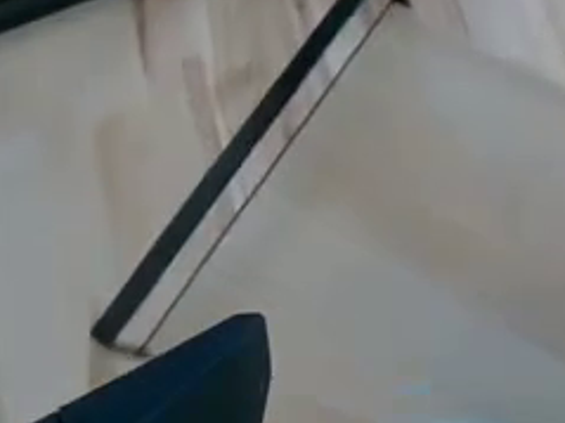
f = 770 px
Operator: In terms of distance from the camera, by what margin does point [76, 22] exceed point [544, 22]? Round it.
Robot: 14 cm
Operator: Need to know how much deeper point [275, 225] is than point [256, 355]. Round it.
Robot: 25 cm
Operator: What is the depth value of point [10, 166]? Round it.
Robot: 61 cm
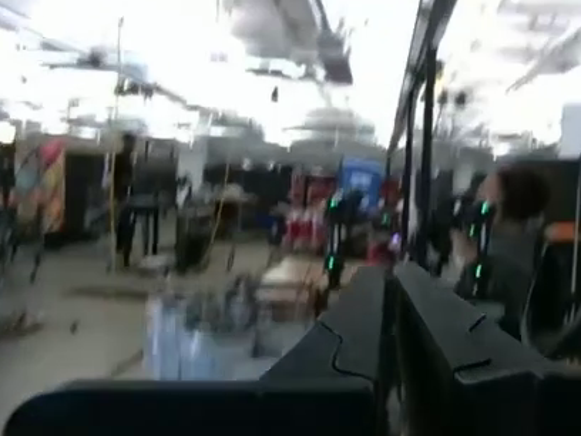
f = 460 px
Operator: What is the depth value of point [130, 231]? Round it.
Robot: 603 cm
